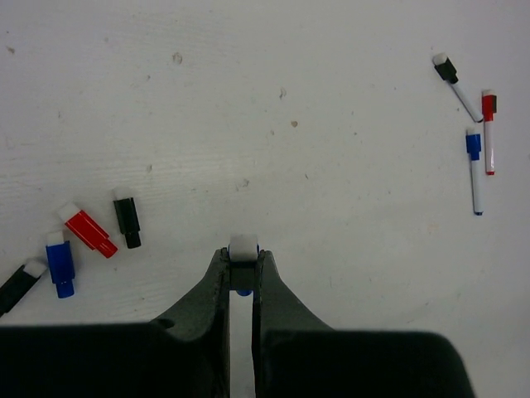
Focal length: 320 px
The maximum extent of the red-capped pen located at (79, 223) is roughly 4.2 cm.
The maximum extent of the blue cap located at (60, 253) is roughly 3.3 cm.
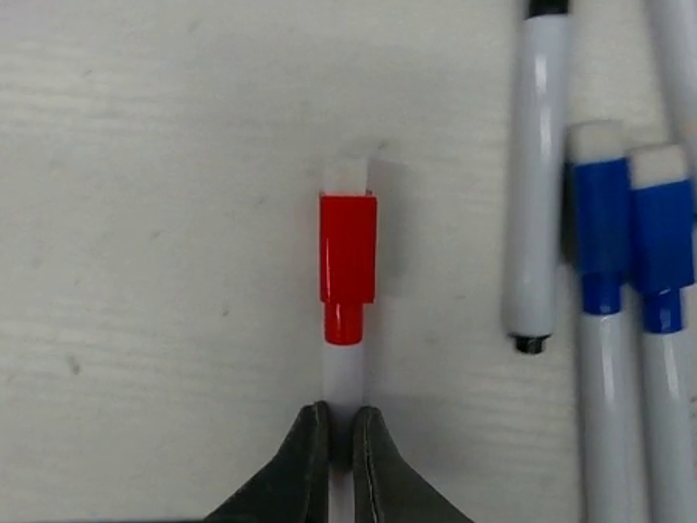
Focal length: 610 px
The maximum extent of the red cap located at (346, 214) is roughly 3.3 cm.
